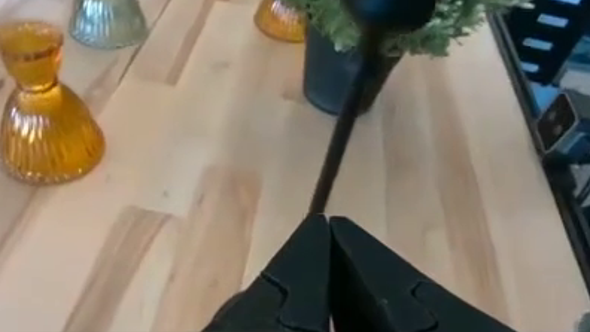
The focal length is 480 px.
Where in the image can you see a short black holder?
(362,75)

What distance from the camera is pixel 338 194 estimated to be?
1.151 ft

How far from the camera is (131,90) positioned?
0.39 meters

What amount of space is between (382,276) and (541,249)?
321mm

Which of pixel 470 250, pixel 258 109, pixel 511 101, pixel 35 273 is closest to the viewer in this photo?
pixel 35 273

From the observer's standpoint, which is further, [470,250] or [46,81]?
[470,250]

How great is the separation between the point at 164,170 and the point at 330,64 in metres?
0.15

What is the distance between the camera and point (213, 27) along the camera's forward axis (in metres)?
0.47

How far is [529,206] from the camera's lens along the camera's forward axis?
37.8 cm

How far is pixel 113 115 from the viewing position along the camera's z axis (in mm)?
363

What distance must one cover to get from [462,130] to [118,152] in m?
0.29

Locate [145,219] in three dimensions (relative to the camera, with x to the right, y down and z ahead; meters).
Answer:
(-0.095, 0.034, 0.306)

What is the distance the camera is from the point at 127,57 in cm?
41.2

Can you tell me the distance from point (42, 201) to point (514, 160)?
1.199 ft

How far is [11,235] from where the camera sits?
28.2cm

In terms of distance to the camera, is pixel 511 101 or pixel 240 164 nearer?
pixel 240 164

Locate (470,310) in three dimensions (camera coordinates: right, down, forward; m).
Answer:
(0.024, 0.020, 0.066)

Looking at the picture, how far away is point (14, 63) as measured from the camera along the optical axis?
10.20 inches
